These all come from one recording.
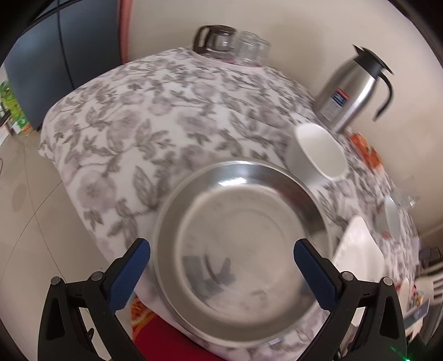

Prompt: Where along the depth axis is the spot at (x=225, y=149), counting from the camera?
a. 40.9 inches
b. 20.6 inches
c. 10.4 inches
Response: c. 10.4 inches

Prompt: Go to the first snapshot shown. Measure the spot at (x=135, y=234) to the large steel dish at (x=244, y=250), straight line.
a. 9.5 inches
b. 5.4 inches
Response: b. 5.4 inches

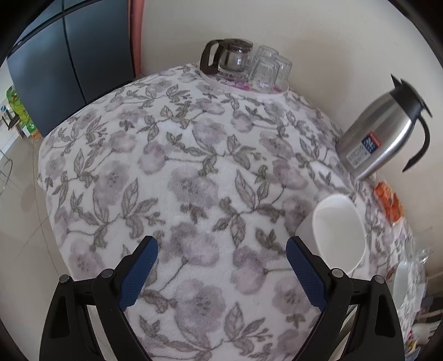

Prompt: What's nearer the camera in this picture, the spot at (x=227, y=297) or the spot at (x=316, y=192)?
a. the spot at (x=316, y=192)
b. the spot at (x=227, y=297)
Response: b. the spot at (x=227, y=297)

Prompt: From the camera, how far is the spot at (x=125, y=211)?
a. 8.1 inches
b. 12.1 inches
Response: a. 8.1 inches

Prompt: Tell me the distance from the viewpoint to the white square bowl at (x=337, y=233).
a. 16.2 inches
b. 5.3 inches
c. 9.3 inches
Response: c. 9.3 inches

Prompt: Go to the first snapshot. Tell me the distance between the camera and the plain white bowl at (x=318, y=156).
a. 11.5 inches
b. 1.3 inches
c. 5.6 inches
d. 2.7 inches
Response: a. 11.5 inches

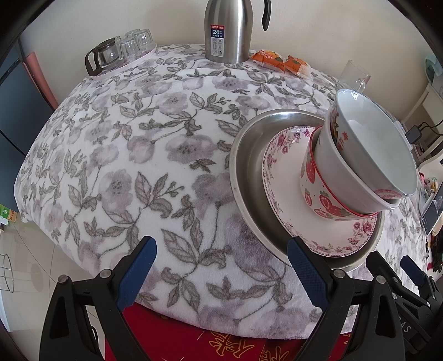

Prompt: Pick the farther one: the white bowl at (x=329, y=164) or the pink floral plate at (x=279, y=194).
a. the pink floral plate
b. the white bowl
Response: a. the pink floral plate

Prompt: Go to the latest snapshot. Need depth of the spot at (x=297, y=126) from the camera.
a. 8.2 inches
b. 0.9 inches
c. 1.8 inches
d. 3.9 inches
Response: a. 8.2 inches

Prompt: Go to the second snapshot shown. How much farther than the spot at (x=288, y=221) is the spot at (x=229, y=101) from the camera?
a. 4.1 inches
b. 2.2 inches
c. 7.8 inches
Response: a. 4.1 inches

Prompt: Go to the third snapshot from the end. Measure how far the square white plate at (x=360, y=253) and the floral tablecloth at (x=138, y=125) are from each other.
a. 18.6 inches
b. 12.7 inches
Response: a. 18.6 inches

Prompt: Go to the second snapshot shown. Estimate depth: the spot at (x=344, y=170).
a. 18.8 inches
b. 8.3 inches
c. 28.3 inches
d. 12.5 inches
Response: d. 12.5 inches

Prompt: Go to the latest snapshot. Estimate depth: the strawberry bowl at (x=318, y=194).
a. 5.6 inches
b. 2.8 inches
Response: a. 5.6 inches

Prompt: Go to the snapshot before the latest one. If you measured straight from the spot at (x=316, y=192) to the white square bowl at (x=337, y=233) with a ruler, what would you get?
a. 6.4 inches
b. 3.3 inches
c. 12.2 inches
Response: b. 3.3 inches

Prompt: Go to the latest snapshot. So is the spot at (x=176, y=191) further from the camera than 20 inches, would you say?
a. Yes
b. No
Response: b. No

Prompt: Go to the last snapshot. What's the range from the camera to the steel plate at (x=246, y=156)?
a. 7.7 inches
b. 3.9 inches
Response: a. 7.7 inches

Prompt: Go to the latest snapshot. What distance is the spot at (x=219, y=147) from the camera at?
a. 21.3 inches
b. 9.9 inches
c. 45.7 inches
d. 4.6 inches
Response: b. 9.9 inches

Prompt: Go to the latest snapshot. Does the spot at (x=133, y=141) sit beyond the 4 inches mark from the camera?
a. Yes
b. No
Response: a. Yes

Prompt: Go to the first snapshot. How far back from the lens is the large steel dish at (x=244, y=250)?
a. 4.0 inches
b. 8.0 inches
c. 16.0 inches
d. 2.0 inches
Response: b. 8.0 inches

